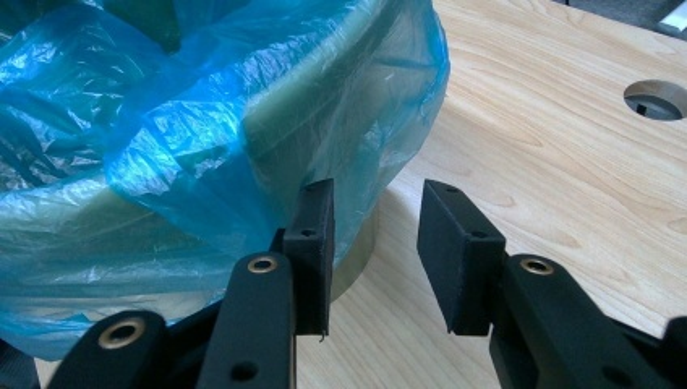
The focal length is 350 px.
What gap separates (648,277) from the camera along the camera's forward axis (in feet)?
0.743

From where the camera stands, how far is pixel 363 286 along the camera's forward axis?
0.256 metres

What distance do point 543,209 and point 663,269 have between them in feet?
0.255

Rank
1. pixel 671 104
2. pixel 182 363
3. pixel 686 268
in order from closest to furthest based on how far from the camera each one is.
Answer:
pixel 182 363, pixel 686 268, pixel 671 104

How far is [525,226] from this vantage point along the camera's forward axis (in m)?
0.260

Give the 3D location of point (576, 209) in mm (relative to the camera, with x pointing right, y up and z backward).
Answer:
(174, -11, -260)

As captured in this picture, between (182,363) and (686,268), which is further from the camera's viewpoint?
(686,268)

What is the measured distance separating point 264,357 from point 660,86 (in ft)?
1.358

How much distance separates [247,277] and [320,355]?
0.628 feet

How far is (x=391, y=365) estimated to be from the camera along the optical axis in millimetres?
224

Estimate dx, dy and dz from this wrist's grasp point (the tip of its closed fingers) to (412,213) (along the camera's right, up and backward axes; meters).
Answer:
(0.047, -0.006, -0.169)

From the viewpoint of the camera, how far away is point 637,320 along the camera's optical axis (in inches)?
8.46

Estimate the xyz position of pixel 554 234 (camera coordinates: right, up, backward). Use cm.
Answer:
(15.4, -2.8, -25.2)

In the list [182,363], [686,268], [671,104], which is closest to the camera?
[182,363]

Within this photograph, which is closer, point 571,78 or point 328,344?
point 328,344

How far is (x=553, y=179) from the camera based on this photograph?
0.907 feet

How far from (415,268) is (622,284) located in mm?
133

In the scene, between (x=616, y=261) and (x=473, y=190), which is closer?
(x=616, y=261)

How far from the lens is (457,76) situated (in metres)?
0.357

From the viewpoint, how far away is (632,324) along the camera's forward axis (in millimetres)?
214

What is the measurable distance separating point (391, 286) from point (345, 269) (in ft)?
0.114

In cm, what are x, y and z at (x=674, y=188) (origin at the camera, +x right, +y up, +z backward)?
(24.4, 0.5, -25.6)

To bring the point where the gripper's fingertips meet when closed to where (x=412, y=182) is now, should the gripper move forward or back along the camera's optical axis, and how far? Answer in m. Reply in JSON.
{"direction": "forward", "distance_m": 0.185}

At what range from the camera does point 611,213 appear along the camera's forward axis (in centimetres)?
25.4

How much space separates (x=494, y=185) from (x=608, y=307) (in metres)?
0.110

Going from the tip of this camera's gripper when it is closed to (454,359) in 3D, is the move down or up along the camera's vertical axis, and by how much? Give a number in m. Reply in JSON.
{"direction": "down", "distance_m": 0.095}

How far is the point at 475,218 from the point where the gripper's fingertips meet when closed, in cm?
3.7
